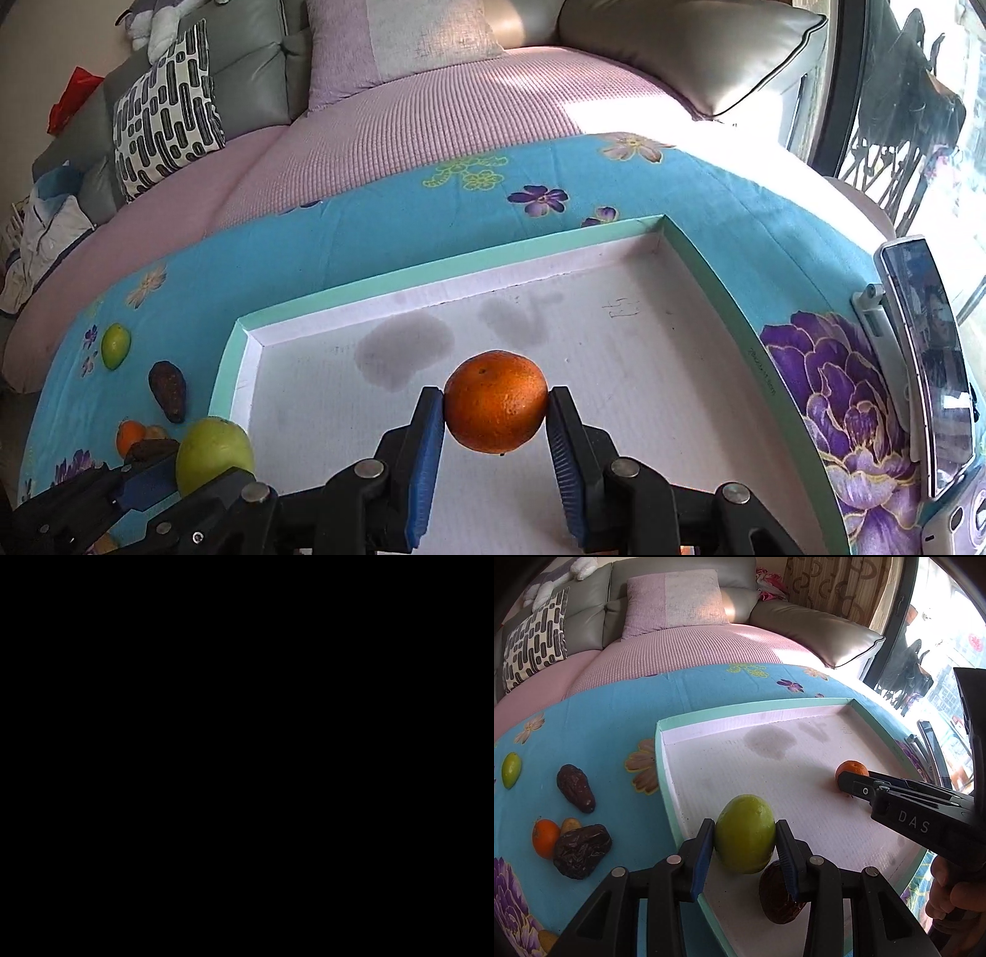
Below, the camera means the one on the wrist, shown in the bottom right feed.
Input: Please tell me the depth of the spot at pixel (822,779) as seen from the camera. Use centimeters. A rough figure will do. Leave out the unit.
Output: 18
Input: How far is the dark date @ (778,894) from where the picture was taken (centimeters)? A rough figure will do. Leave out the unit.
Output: 9
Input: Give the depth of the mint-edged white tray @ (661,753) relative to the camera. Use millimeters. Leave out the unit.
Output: 141
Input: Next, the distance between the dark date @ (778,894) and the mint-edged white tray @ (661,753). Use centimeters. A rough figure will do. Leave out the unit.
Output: 13
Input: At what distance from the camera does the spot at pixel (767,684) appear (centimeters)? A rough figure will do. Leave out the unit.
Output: 30
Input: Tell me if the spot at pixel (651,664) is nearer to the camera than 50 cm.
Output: yes
